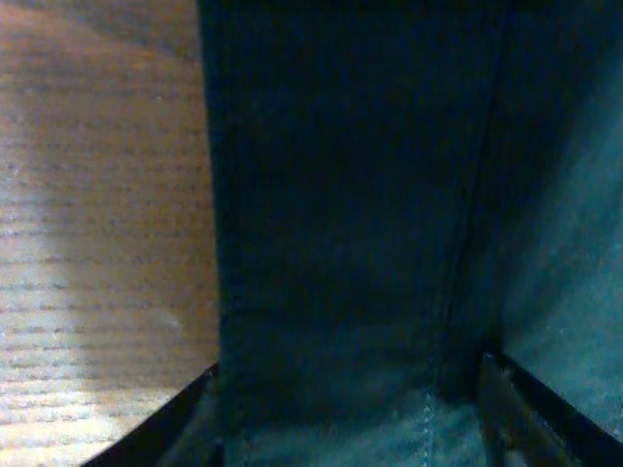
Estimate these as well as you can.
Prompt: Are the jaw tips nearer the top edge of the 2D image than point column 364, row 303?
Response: No.

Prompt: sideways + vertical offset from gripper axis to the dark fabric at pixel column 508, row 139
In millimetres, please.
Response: Move 29 millimetres right and 46 millimetres up.

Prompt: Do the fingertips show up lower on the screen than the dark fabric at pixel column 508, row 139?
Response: Yes.

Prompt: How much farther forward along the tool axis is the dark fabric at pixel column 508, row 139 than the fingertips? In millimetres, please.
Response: 17 millimetres in the pointing direction.

